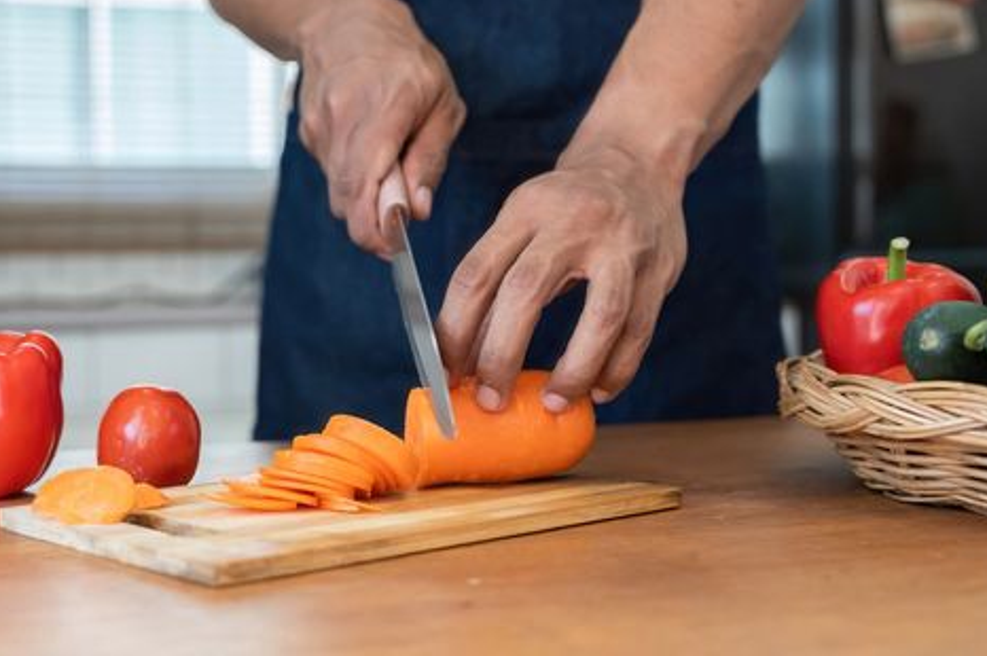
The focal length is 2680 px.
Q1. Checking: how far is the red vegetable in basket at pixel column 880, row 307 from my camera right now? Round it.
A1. 146 centimeters

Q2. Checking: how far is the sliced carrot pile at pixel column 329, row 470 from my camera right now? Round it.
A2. 134 centimeters

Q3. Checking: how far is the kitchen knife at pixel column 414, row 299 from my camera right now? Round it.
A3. 142 centimeters

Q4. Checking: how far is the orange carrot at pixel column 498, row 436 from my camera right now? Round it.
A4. 140 centimeters

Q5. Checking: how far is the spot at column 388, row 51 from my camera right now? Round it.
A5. 155 centimeters

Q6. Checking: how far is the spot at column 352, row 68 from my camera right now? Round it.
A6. 155 centimeters

